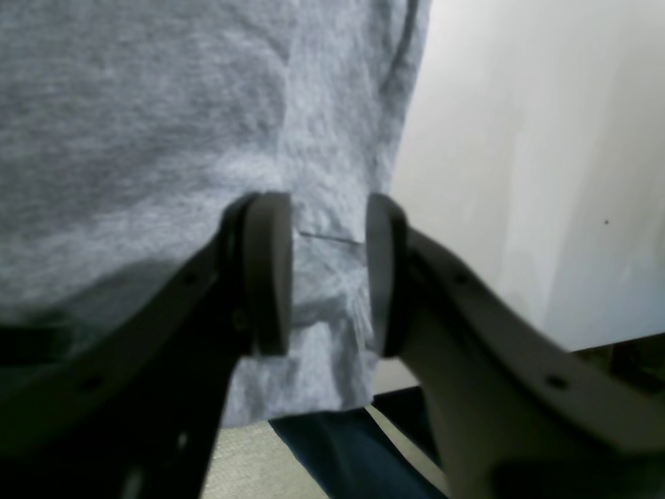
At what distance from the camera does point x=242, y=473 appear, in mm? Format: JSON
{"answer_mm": 1049}
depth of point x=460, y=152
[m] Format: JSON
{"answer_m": 0.233}
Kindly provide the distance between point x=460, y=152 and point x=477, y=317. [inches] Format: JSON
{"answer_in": 7.4}
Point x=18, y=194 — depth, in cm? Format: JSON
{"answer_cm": 12.5}
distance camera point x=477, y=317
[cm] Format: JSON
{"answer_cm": 6.7}
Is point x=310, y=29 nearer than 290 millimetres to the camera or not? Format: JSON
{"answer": true}
